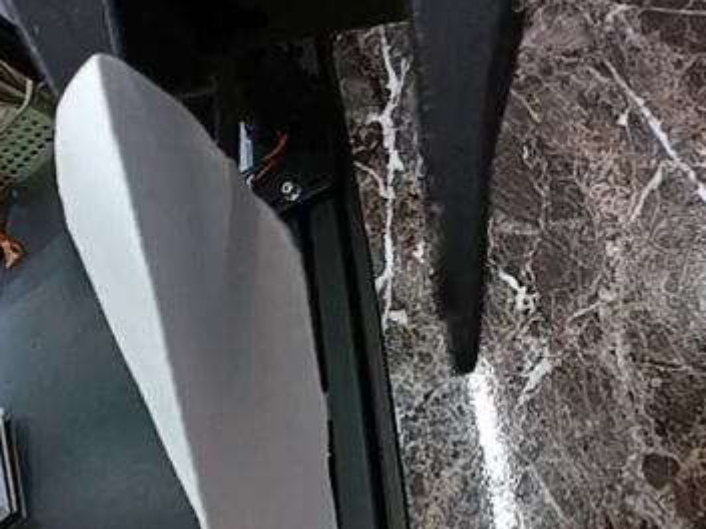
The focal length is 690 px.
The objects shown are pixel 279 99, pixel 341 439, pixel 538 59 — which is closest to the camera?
pixel 341 439

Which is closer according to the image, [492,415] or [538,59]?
[492,415]

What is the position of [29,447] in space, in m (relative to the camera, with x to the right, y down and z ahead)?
(-0.286, 0.159, 0.546)

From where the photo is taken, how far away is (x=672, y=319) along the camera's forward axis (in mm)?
304

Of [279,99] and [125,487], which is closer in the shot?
[125,487]

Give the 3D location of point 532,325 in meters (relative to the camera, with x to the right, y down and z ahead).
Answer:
(0.092, 0.030, 0.343)

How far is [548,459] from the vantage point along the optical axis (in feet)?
1.010

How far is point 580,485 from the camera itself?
0.294 m

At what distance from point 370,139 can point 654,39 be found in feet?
0.658

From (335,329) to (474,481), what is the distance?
5.23 inches

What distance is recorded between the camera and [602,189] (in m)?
0.355

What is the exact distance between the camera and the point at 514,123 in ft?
1.335

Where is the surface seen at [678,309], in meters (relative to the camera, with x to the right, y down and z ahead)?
(0.156, 0.018, 0.304)

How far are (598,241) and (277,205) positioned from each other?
0.735 feet

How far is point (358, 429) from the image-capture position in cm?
37.2

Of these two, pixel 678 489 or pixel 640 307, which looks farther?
pixel 640 307

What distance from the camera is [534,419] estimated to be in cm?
32.0

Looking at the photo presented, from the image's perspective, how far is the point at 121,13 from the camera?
0.085 metres

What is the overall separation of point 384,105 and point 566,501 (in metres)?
0.296

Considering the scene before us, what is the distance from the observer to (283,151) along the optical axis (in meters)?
0.494

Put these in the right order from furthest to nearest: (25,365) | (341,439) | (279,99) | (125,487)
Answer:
1. (25,365)
2. (279,99)
3. (125,487)
4. (341,439)

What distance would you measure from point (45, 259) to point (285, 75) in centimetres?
34.6

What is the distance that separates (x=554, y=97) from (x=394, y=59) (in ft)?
0.459
